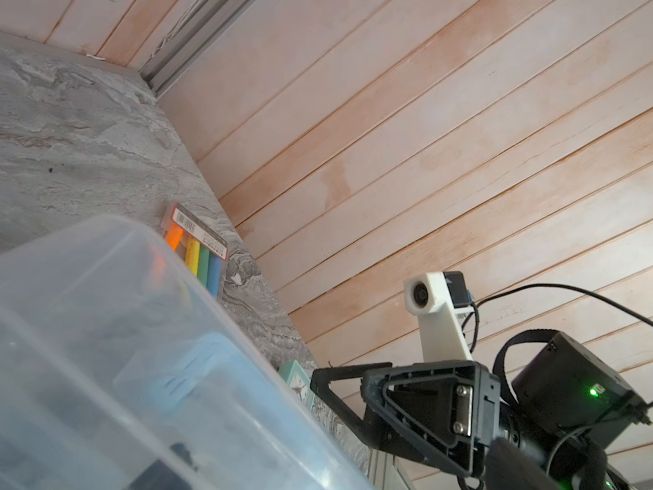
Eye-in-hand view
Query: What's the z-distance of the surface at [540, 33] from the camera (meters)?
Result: 0.47 m.
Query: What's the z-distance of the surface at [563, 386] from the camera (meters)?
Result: 0.23 m.
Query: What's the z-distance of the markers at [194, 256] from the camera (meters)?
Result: 0.43 m.
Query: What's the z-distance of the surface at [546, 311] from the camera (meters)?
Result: 0.55 m.
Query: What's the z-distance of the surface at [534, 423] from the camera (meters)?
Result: 0.25 m.
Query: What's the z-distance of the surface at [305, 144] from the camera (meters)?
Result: 0.58 m.
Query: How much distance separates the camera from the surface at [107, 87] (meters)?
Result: 0.47 m.
